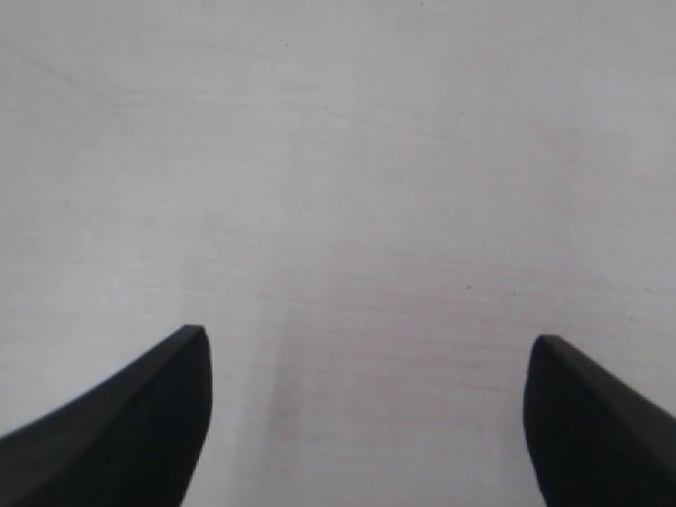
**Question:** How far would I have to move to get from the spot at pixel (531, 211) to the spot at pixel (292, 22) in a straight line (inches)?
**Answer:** 4.4 inches

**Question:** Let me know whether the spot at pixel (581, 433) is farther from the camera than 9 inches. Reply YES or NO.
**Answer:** NO

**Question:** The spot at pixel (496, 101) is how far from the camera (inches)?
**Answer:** 8.8 inches

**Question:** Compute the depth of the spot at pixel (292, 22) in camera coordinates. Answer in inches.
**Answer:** 8.7 inches

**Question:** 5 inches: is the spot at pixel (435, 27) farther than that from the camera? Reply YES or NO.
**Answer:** YES

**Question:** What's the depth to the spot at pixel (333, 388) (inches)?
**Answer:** 7.7 inches

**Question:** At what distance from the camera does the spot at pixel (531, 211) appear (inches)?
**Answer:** 8.6 inches

